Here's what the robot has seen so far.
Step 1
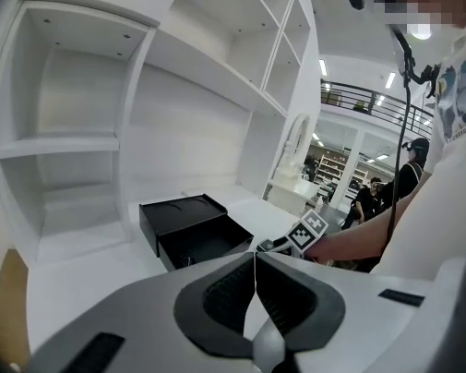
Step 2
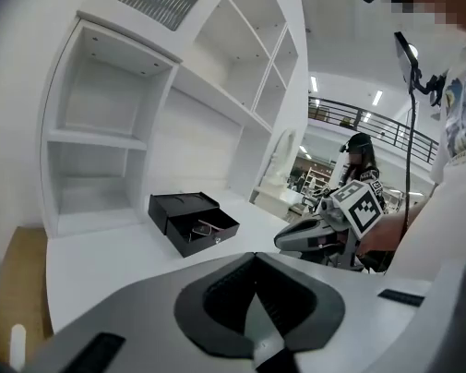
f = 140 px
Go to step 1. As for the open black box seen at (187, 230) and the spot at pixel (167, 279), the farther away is the open black box seen at (187, 230).
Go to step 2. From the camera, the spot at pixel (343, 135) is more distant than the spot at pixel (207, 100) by 266 centimeters.
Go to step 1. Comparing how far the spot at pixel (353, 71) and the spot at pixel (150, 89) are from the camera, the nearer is the spot at pixel (150, 89).
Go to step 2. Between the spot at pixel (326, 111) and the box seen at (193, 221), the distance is 493 centimeters.
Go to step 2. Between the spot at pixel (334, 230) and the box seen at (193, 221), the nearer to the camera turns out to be the spot at pixel (334, 230).
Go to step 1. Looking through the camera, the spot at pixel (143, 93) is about 40 centimeters away.
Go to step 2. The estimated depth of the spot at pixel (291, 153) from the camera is 200 centimeters.
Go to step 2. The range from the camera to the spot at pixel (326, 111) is 346 centimeters.
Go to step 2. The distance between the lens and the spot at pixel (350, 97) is 300 centimeters.
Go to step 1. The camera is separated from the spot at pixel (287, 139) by 139 centimeters.
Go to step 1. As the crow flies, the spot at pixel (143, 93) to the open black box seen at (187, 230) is 48 centimeters.
